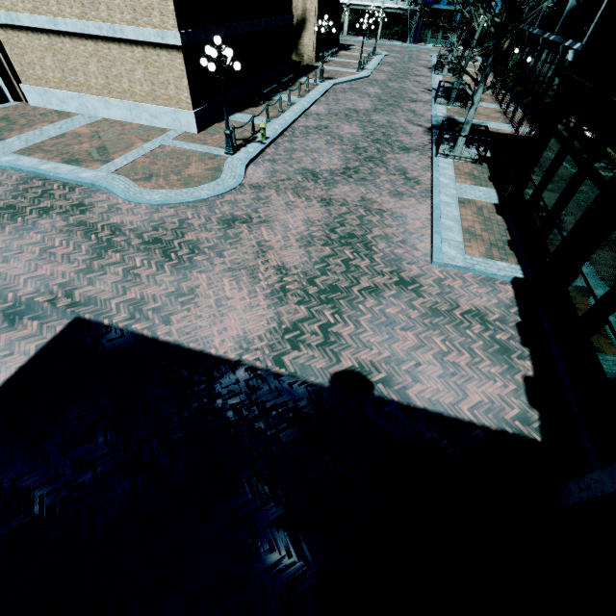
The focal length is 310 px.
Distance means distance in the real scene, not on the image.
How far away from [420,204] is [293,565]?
10.8 meters

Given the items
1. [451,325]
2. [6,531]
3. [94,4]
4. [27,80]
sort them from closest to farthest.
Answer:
[6,531] → [451,325] → [94,4] → [27,80]

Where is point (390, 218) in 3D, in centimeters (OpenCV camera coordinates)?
(273, -296, 1023)

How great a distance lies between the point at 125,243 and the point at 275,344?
5.39 m

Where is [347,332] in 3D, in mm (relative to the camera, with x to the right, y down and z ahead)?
(876, 538, 6754)

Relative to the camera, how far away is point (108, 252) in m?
8.15

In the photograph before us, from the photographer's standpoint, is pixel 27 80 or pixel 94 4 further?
pixel 27 80

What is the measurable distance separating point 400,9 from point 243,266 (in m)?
55.6

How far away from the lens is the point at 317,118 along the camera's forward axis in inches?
683

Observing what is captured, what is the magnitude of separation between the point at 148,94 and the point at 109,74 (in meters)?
1.86

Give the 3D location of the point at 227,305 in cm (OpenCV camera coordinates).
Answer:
(-185, -6, 710)

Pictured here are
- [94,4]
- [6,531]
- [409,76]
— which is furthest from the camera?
[409,76]

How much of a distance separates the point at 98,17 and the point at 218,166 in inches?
302

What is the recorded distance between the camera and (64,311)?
670cm

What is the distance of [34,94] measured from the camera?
15195 millimetres

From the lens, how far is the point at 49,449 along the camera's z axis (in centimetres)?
479

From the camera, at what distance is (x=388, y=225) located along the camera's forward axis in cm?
993

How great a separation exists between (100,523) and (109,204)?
908 cm

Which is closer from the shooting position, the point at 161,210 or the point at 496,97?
the point at 161,210

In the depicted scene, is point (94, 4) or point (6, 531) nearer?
point (6, 531)

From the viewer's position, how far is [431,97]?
889 inches

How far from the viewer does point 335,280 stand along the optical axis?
7.93 metres

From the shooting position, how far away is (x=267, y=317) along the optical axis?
6922mm
